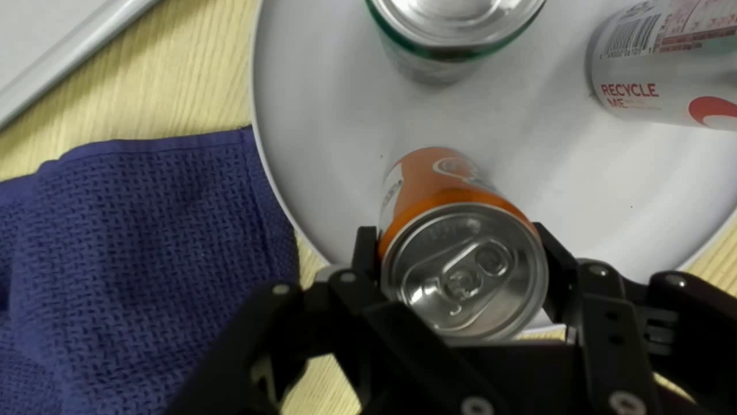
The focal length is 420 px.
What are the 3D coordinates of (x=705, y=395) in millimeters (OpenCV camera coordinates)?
(86, 50, 109)

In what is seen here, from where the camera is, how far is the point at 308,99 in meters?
0.225

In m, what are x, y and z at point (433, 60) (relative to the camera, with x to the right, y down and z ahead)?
(0.019, -0.044, 0.130)

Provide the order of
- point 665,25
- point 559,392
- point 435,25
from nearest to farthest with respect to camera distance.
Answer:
1. point 559,392
2. point 435,25
3. point 665,25

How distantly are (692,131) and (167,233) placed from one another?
10.92 inches

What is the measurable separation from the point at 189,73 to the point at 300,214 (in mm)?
98

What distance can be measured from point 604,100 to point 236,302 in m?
0.214

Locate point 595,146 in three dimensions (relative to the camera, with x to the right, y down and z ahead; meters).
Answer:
(0.120, -0.030, 0.226)

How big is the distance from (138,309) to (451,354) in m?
0.166

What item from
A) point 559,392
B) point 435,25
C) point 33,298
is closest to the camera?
point 559,392

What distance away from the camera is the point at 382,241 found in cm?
14.6

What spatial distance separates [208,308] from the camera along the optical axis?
0.212m

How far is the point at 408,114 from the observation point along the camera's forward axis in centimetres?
22.7

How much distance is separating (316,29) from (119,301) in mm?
161

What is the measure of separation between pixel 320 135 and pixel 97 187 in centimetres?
11.1

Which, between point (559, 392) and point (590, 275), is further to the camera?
point (590, 275)

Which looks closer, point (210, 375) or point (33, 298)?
point (210, 375)

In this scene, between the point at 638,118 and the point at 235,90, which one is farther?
the point at 235,90

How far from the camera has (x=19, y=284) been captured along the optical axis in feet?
0.632

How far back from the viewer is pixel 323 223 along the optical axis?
0.236 metres

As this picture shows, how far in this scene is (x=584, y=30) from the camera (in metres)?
0.212

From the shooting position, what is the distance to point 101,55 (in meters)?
0.229

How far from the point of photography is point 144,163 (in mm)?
213
